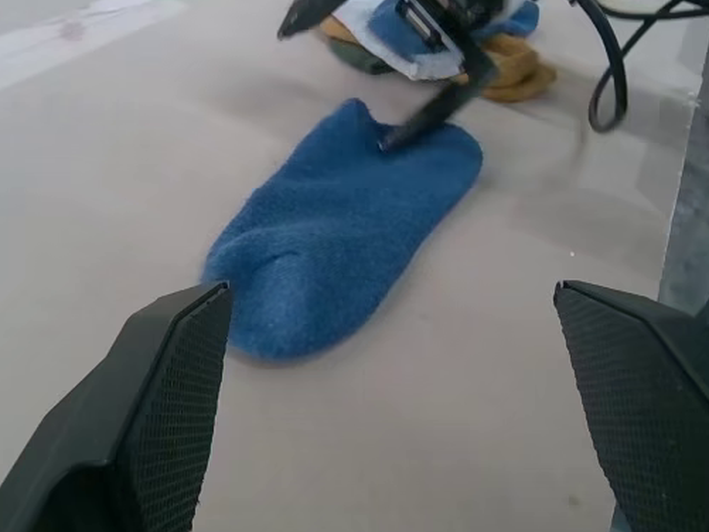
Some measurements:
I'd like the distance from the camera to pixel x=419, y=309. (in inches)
Around 8.5 in.
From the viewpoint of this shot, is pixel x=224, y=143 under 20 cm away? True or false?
false
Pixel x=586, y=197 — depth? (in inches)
Roughly 11.3 in.
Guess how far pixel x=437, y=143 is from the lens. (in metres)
Maybe 0.292 m.
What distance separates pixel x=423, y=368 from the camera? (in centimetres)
Its depth is about 19.5 cm.
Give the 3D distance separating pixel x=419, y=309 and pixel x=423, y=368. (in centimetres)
Somewhere around 2.8 cm.
